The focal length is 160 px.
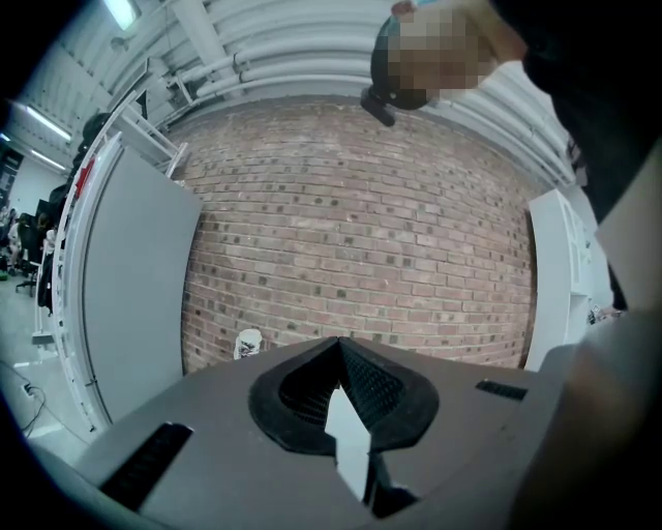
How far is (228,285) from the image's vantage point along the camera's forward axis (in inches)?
26.27

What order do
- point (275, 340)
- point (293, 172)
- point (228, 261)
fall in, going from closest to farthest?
1. point (275, 340)
2. point (228, 261)
3. point (293, 172)

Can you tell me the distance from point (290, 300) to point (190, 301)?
1.942 feet

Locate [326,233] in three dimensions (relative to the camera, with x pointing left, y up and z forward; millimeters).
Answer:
(36, 129, 686)

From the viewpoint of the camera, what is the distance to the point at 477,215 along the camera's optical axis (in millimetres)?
683

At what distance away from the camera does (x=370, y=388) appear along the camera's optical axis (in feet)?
0.233

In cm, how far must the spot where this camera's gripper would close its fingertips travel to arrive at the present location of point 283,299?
60.0

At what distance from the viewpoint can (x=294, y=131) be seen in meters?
0.776

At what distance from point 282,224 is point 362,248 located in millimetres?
383

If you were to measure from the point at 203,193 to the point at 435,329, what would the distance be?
147.5cm

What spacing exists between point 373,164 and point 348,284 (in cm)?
63.3

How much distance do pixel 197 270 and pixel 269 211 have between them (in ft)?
1.690

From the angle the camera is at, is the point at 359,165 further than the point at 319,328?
Yes

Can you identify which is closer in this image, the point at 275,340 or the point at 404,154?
the point at 275,340

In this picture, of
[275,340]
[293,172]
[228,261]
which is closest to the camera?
[275,340]

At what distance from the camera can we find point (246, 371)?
2.39 inches

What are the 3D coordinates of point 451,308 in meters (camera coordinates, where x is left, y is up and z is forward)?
(-0.559, -0.223, 0.628)

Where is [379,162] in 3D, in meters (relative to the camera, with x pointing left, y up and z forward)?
(-0.237, 0.535, 0.731)

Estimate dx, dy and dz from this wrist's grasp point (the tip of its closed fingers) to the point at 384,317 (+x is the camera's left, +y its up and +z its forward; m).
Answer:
(-0.206, -0.184, 0.525)

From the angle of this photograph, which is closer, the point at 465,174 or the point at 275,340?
the point at 275,340

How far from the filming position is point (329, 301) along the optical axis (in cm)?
64.9

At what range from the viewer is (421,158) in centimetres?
73.3

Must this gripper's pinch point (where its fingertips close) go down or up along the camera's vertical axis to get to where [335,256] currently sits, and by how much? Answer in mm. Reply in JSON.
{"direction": "up", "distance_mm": 80}

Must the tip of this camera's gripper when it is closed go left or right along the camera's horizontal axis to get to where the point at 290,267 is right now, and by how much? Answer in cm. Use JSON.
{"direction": "left", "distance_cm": 20.3}

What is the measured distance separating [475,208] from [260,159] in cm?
126.7

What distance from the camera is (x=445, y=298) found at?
0.635m

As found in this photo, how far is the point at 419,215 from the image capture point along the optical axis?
688 mm
